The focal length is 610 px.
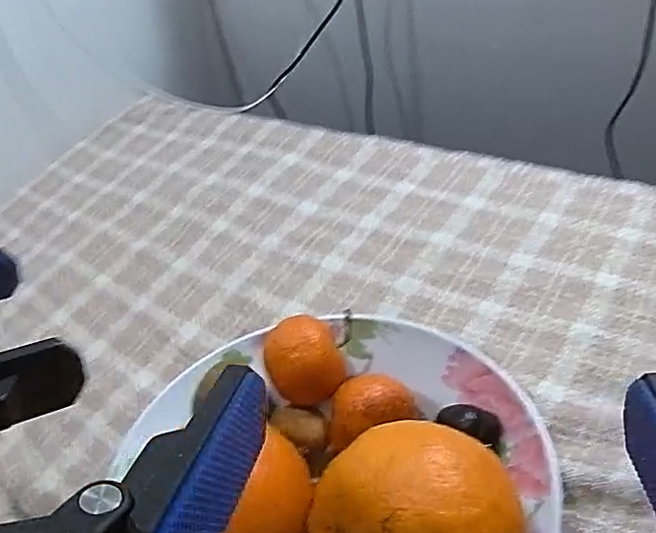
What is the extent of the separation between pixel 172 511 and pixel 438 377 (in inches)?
7.16

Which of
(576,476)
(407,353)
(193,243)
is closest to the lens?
(576,476)

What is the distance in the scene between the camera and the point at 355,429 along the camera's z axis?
22.3 cm

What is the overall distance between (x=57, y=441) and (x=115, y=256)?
152 mm

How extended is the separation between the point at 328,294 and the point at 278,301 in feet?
0.10

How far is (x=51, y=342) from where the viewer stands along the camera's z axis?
0.15 m

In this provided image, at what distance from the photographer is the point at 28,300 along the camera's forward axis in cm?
39.9

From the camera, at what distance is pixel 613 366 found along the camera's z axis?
25.2cm

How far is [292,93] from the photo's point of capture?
0.69 metres

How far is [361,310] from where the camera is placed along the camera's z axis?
0.32 m

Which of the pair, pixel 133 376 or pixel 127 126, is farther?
pixel 127 126

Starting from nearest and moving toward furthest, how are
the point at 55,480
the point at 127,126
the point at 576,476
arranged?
the point at 576,476 < the point at 55,480 < the point at 127,126

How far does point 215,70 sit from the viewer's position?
70.8cm

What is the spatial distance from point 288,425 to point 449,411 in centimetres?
6.6

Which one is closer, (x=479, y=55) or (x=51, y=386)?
(x=51, y=386)

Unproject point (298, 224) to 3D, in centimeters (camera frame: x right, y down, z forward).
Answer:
(-1.9, -2.7, 38.8)

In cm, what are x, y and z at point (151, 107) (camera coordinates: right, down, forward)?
(-18.3, -15.5, 58.3)

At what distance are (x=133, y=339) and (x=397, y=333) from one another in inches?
6.69

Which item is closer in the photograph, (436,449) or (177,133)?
(436,449)

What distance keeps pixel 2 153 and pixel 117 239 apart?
0.658 feet

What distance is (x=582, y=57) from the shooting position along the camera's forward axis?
446 millimetres

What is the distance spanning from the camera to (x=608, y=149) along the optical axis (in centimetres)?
48.9

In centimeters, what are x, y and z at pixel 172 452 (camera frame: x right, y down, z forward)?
(-2.5, 3.0, 9.2)
